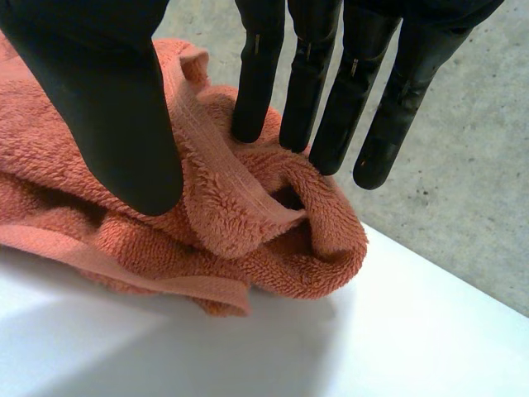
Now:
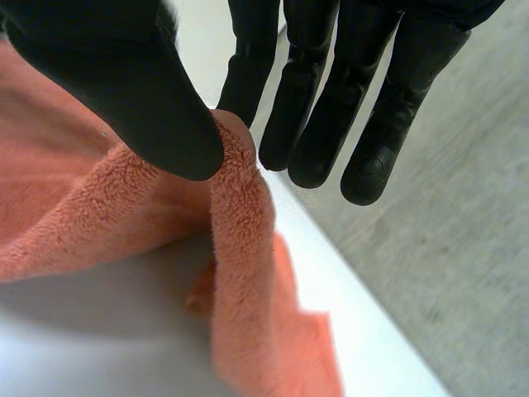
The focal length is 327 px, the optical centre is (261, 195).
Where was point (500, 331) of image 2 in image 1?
[510, 179]
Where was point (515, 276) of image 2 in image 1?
[505, 101]
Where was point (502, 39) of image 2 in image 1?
out of view
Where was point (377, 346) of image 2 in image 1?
[372, 259]
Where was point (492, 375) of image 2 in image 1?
[518, 239]
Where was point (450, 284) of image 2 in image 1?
[429, 149]
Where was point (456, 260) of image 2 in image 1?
[426, 115]
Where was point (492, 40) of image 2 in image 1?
out of view
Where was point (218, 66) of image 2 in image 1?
out of view
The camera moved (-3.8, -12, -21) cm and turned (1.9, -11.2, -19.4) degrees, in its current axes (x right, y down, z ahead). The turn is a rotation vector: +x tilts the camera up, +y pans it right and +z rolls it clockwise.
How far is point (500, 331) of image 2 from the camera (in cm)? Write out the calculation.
Same point in image 1: (510, 179)
Lens distortion: small
Without the rotation = (510, 179) rotated by (-1.9, 11.2, 19.4) degrees = (617, 300)
Disparity in x = 617 − 500 = 117 px
Pixels from centre = 617 − 261 = 356 px
Depth = (focal length × move right − pixels from centre × move ahead) ÷ disparity = (327 × (-3.8) − 356 × (-21)) ÷ 117 = (-1242.6 − (-7476)) ÷ 117 = 6233.4 ÷ 117 = 53.3 cm
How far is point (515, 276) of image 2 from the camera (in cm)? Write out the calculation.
Same point in image 1: (505, 101)
Lens distortion: small
Without the rotation = (505, 101) rotated by (-1.9, 11.2, 19.4) degrees = (641, 210)
Disparity in x = 641 − 515 = 126 px
Pixels from centre = 641 − 261 = 380 px
Depth = (focal length × move right − pixels from centre × move ahead) ÷ disparity = (327 × (-3.8) − 380 × (-21)) ÷ 126 = (-1242.6 − (-7980)) ÷ 126 = 6737.4 ÷ 126 = 53.5 cm
